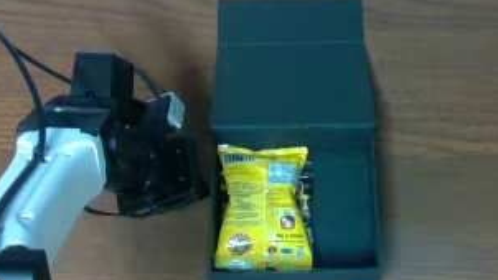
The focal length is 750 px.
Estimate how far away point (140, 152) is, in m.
0.76
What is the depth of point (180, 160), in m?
0.80
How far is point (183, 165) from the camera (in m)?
0.79
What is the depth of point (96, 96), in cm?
70.8
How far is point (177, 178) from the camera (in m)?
0.80
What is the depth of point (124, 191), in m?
0.77
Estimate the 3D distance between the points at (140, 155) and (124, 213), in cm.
9.3
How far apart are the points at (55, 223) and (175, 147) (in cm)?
27.2
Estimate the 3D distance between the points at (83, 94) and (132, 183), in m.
0.10
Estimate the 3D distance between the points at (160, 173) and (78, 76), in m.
0.13
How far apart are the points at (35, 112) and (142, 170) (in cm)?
13.5
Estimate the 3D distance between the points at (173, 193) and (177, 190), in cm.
0.5
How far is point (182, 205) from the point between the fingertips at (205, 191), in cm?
8.4
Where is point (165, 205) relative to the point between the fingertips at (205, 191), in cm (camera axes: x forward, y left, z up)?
-8.3, 3.0, -1.5
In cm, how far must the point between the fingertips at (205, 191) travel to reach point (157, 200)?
10.2
